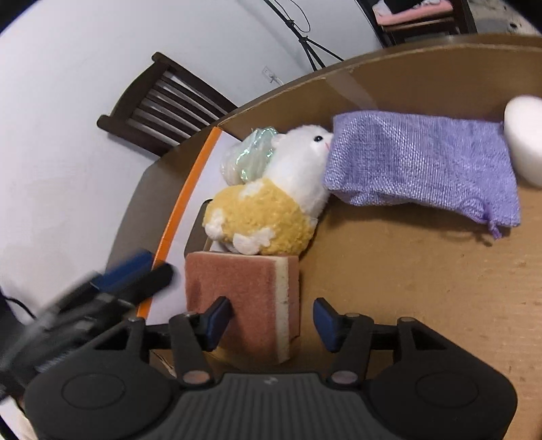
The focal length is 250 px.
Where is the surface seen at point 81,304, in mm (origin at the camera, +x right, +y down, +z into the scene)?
(-157, 49, 159)

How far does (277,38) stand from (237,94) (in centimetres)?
66.4

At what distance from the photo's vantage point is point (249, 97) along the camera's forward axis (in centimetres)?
108.0

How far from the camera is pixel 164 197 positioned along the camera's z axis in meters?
0.473

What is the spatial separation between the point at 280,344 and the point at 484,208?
141 millimetres

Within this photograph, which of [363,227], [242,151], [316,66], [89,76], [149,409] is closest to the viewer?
[149,409]

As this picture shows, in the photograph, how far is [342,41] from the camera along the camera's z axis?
1.115 metres

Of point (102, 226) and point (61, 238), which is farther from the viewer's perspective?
point (102, 226)

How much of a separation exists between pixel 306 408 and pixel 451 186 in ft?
0.435

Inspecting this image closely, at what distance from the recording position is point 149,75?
25.87 inches

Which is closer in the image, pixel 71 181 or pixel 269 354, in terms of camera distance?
pixel 269 354

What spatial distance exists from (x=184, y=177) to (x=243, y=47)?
1106 millimetres

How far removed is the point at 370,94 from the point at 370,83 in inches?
0.41

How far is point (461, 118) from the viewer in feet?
0.436

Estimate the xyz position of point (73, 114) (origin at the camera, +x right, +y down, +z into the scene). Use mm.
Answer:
(-608, -401, 511)

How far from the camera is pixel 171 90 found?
2.396 ft

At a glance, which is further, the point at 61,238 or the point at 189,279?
the point at 61,238

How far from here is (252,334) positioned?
0.141 m

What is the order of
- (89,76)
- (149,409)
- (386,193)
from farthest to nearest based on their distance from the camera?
(89,76)
(386,193)
(149,409)

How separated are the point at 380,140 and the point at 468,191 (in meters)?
0.061

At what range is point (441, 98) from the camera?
129mm

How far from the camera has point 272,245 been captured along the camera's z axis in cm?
16.1

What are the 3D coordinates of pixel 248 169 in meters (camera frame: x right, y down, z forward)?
(-0.019, -0.061, 0.199)
